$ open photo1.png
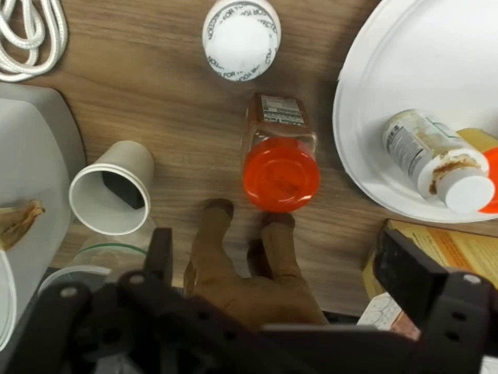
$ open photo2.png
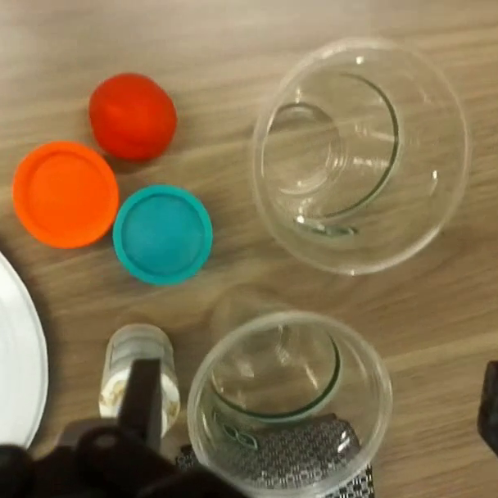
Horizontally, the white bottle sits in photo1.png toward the right.
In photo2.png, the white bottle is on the left.
